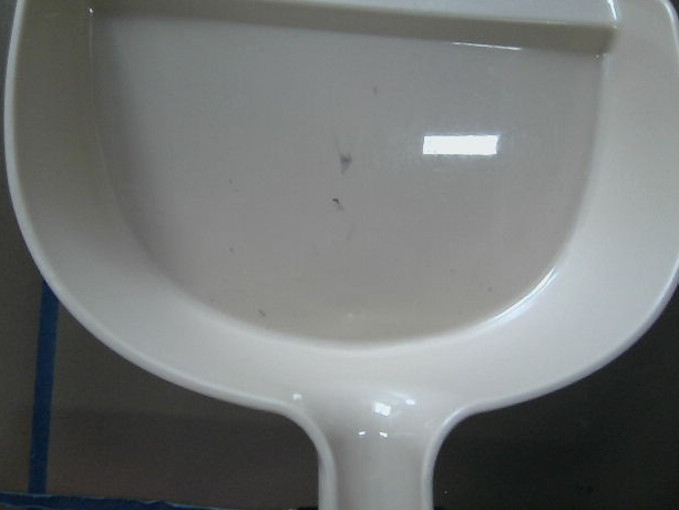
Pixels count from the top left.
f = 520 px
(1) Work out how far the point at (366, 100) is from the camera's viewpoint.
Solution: Somewhere near 20.6 cm.
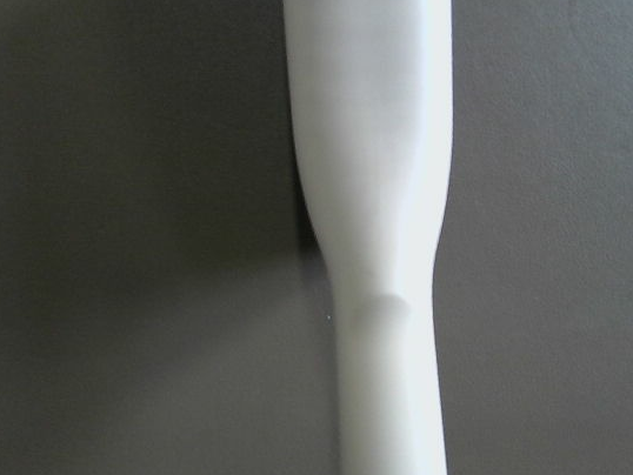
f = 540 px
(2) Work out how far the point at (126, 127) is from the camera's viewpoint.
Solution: Somewhere near 18.7 cm.
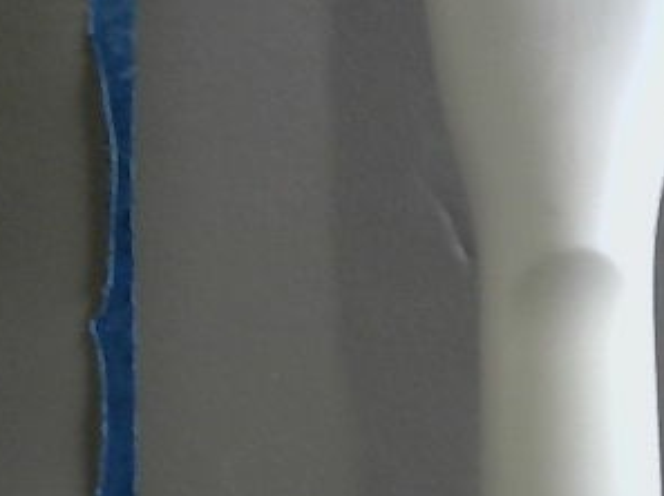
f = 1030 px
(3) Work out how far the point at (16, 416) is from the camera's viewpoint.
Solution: Somewhere near 24.6 cm.
